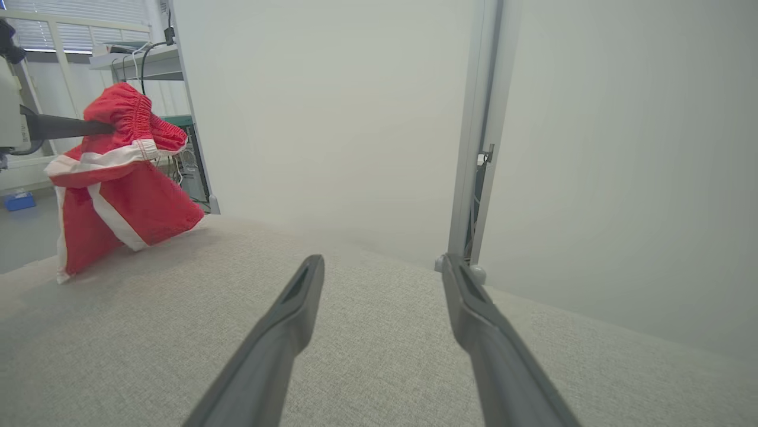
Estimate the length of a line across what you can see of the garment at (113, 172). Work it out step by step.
Actual span ≈ 19.2 cm
Opposite edges: (98, 97), (130, 249)
Span in pixels = √((130 - 98)² + (249 - 97)²) = 155 px
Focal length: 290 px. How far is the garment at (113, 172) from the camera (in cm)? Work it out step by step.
Depth = focal length · actual span / span in pixels = 290 · 19.2 / 155 = 35.9 cm
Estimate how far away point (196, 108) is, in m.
0.976
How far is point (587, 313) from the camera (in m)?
0.542
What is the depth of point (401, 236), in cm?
70.9
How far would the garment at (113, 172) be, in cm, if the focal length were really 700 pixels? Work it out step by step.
Depth = focal length · actual span / span in pixels = 700 · 19.2 / 155 = 86.7 cm
